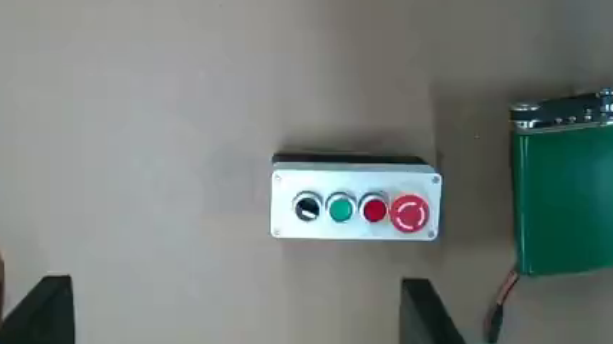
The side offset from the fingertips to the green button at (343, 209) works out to 73 millimetres right.
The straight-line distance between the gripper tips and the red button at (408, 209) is 413 millimetres.
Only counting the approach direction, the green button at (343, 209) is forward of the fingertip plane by 384 millimetres.
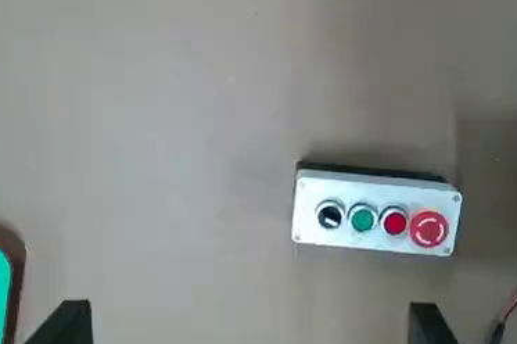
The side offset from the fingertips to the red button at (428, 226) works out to 148 millimetres right.
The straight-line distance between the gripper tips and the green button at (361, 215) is 399 millimetres.
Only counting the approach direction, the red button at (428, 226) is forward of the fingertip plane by 375 millimetres.
